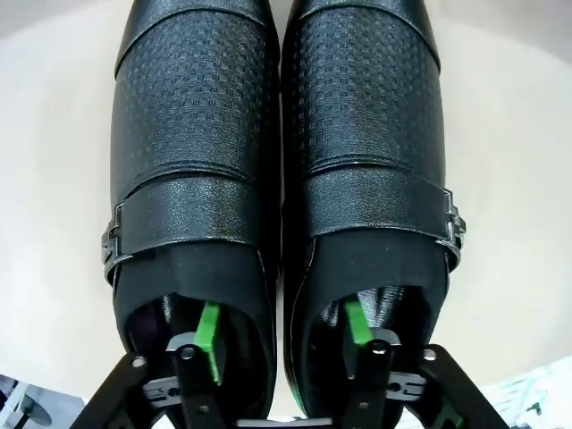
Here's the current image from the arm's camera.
the point at (187,361) camera depth	8.5 cm
straight-line distance the point at (487,141) to the point at (402,53)	11.1 cm
proximity winner the point at (435,159) vs the point at (487,141)	the point at (435,159)
camera-to-point at (402,53) distance	11.7 cm
camera-to-point at (549,128) distance	18.1 cm
